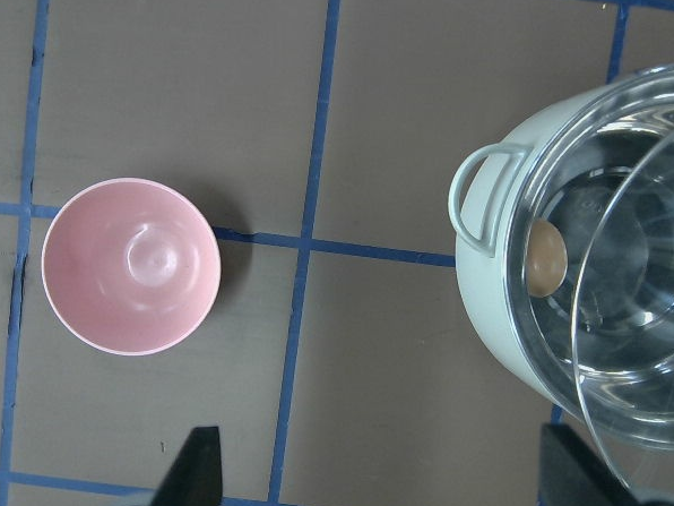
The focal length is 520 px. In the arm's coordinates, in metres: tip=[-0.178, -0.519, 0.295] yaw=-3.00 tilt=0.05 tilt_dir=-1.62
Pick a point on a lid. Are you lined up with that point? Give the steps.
Lid: pixel (633, 293)
Going straight down, the gripper lands at: (348, 295)
Offset right in the picture ≈ 0.228 m
Offset up in the picture ≈ 0.003 m
Picture right, in the arm's axes = (cos(yaw), sin(yaw)) = (cos(-3.00), sin(-3.00)) = (-0.990, -0.141)
Picture up, in the arm's axes = (-sin(yaw), cos(yaw)) = (0.141, -0.990)
Move = offset right · picture right + offset up · picture up = 0.228 · (-0.990, -0.141) + 0.003 · (0.141, -0.990) = (-0.225, -0.035) m
New position = tip + move = (-0.178, -0.519) + (-0.225, -0.035) = (-0.403, -0.554) m
Distance to move = √((-0.225)² + (-0.035)²) = 0.228 m
Lined up (within 0.02 m)? 0.228 ≥ 0.02, so no
